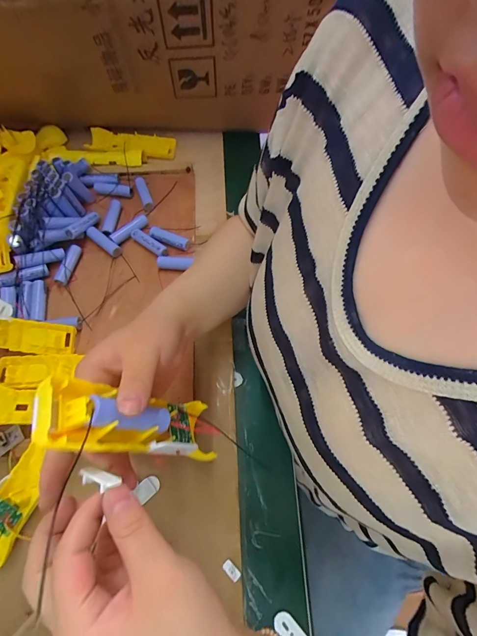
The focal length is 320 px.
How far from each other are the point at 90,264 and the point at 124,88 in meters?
0.296

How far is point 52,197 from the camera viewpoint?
18.69 inches

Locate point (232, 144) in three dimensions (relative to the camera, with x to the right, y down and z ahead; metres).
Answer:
(-0.011, -0.353, 0.654)

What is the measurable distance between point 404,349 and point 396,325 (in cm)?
1.4

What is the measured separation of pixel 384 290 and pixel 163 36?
511 millimetres

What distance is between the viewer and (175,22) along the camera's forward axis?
439 millimetres

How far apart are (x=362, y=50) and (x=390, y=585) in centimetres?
60.6

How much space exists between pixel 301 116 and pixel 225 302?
0.186m

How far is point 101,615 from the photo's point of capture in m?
0.159

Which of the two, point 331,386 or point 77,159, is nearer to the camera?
point 331,386

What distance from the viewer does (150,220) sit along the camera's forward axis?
21.54 inches

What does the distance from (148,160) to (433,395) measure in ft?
1.966

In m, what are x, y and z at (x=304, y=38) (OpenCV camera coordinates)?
(0.099, -0.419, 0.482)

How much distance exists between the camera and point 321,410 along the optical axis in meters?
0.234

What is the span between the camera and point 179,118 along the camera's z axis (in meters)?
0.599

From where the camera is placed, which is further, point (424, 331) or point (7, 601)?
point (7, 601)

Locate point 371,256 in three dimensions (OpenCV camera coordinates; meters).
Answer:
(0.081, -0.037, 0.197)

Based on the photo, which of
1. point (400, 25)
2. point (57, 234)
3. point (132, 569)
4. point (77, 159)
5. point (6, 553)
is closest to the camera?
point (132, 569)

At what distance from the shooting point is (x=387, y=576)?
0.449 metres

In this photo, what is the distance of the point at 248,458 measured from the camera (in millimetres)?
402

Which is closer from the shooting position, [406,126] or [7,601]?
[406,126]

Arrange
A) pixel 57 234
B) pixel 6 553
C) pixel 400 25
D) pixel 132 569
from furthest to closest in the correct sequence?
pixel 57 234
pixel 6 553
pixel 400 25
pixel 132 569

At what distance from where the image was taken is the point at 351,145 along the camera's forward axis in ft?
0.676
